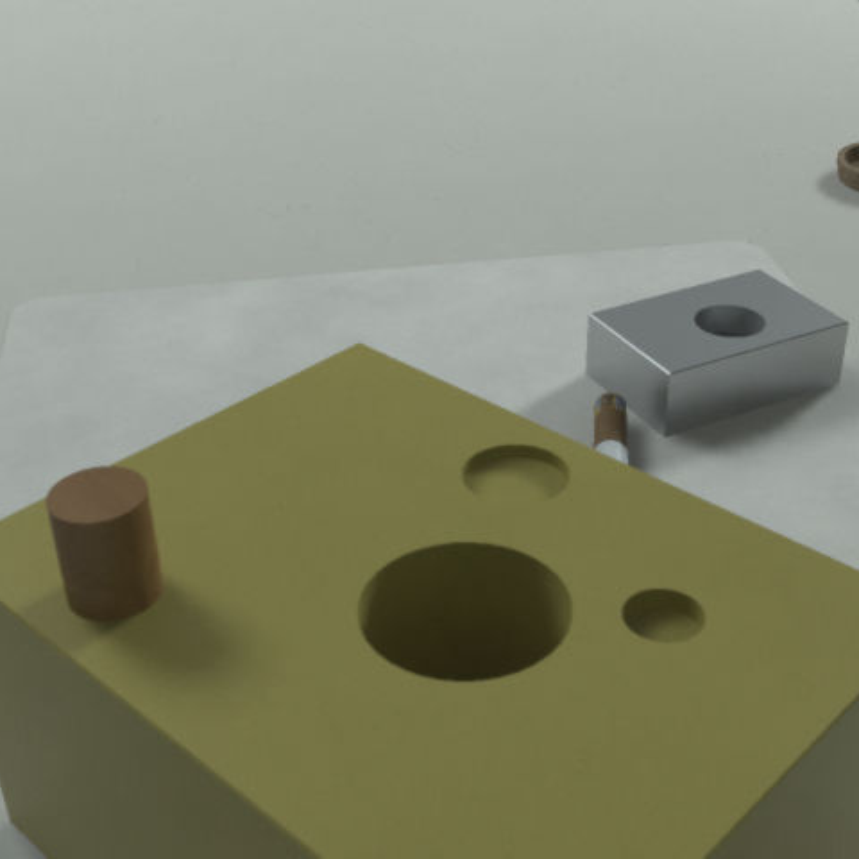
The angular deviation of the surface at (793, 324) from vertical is 90 degrees.
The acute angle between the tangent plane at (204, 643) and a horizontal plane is 0 degrees.
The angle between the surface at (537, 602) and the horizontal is 90 degrees.
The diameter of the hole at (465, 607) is 4cm.
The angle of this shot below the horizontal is 32 degrees.
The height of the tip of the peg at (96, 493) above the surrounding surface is 2cm.
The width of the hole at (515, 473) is 2cm.
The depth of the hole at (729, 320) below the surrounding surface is 1cm.
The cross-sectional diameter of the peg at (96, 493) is 2cm.
